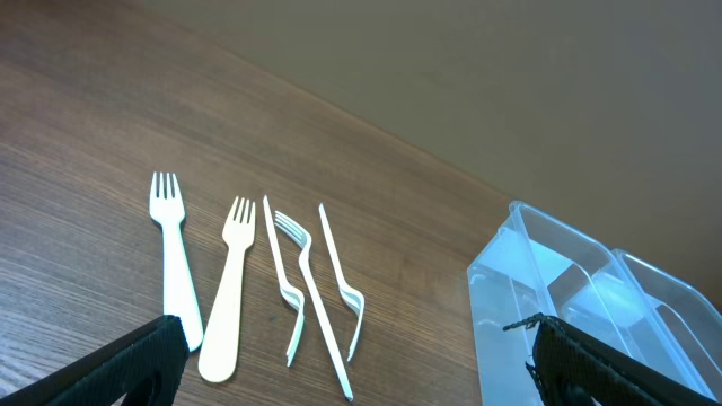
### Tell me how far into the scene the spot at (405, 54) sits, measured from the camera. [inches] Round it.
21in

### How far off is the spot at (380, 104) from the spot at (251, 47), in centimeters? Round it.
22cm

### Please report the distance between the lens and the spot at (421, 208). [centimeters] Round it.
49cm

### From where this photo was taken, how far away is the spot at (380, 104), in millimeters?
585mm

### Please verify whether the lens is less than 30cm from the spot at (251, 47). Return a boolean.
false

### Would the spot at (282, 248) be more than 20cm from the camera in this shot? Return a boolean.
true

